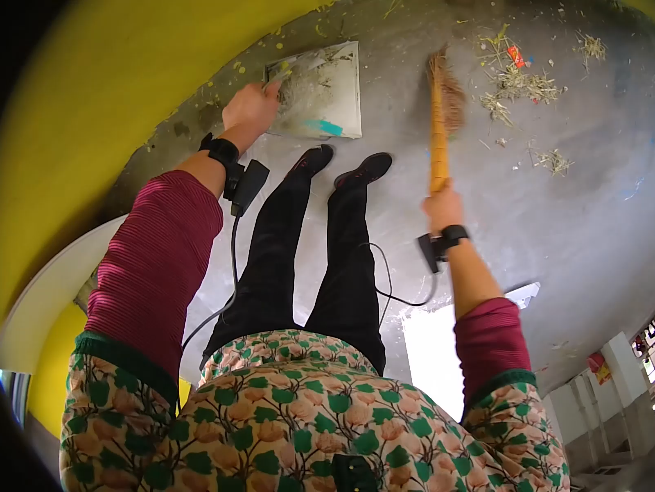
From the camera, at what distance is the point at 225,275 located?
4.297 ft

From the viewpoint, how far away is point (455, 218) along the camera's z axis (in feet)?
1.37

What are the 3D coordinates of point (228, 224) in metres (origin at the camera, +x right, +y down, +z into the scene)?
(-0.468, -0.099, 1.124)

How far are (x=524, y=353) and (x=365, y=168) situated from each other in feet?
2.56

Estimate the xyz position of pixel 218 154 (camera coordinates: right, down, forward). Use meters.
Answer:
(-0.127, -0.103, 0.254)

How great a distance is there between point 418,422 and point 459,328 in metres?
0.18

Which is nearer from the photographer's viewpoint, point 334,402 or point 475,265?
point 334,402

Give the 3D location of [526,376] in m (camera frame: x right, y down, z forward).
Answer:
(0.201, 0.138, 0.174)

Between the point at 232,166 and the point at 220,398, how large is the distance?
23.8 centimetres

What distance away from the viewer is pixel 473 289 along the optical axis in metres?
0.29

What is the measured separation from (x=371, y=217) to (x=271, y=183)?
43.7cm

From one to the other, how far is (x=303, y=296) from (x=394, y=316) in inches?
22.54

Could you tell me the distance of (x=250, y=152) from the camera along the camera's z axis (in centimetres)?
87.0

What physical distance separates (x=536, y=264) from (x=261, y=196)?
5.002 ft

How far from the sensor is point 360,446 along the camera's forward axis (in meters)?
0.13

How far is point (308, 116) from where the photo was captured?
2.568 ft

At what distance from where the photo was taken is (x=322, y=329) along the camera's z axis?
19.70 inches

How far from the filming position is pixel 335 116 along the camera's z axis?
79.0 centimetres

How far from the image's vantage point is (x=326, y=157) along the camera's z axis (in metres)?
0.84
